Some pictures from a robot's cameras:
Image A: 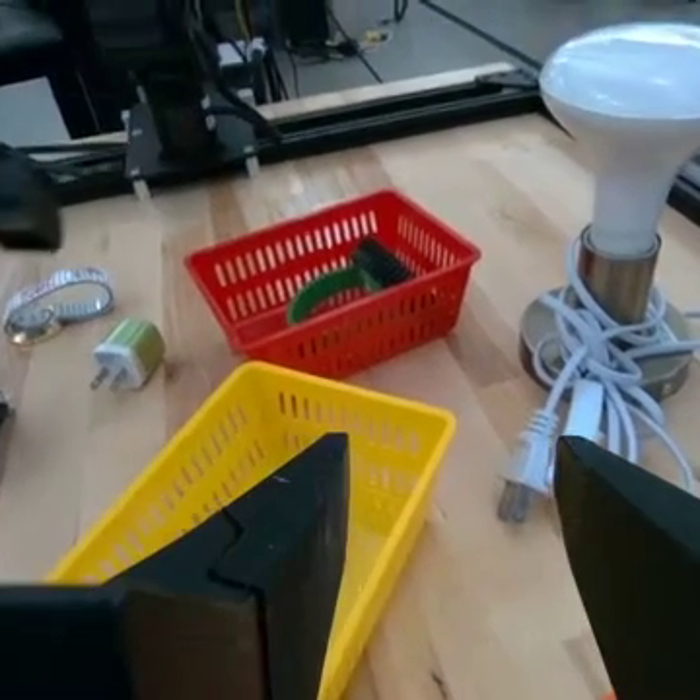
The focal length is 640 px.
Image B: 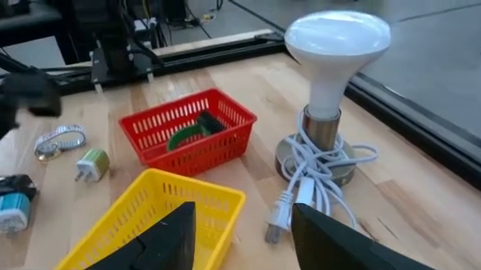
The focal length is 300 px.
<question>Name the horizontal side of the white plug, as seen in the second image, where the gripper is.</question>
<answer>right</answer>
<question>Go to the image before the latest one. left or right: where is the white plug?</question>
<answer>left</answer>
